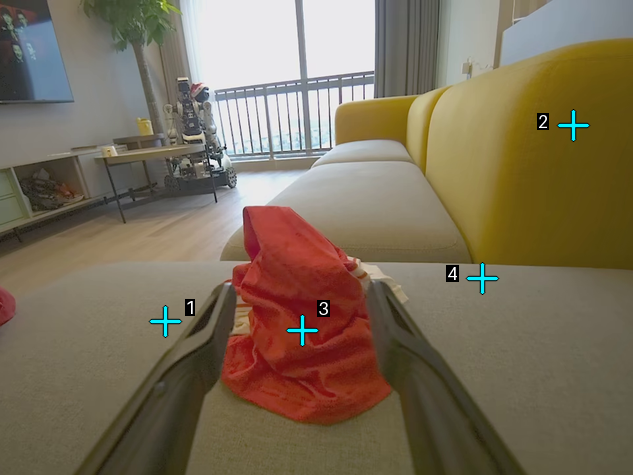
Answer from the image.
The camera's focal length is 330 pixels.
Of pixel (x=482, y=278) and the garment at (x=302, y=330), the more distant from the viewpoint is pixel (x=482, y=278).
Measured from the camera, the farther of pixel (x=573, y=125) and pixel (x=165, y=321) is pixel (x=573, y=125).
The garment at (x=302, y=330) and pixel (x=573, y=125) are 49.0 centimetres apart.
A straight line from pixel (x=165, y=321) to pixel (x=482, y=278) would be 41.7 centimetres long.
